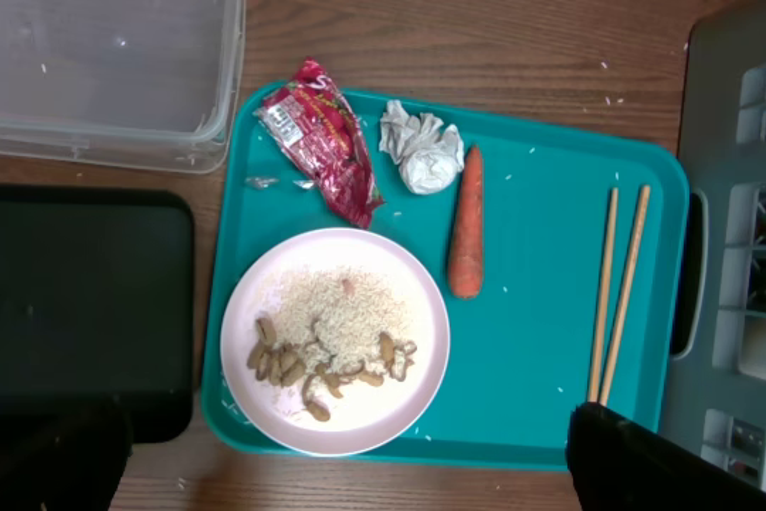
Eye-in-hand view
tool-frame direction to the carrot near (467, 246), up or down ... Down
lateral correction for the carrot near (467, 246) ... Right
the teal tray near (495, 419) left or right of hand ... Right
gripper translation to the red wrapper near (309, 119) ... 32 millimeters left / 8 millimeters up / 308 millimeters forward
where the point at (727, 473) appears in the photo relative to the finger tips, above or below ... Below
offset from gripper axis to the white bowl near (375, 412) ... 21 millimeters right / 218 millimeters down
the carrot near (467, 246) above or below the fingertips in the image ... Above
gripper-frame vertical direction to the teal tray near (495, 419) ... Down
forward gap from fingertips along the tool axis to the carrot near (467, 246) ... 277 millimeters
